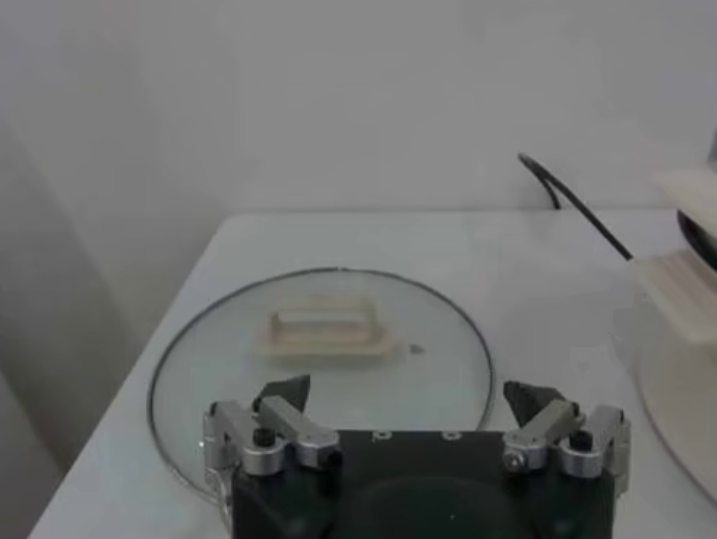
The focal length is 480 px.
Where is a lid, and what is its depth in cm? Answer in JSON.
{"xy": [359, 328], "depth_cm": 37.5}
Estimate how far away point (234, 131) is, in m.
0.582
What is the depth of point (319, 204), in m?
0.638
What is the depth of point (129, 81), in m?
0.547
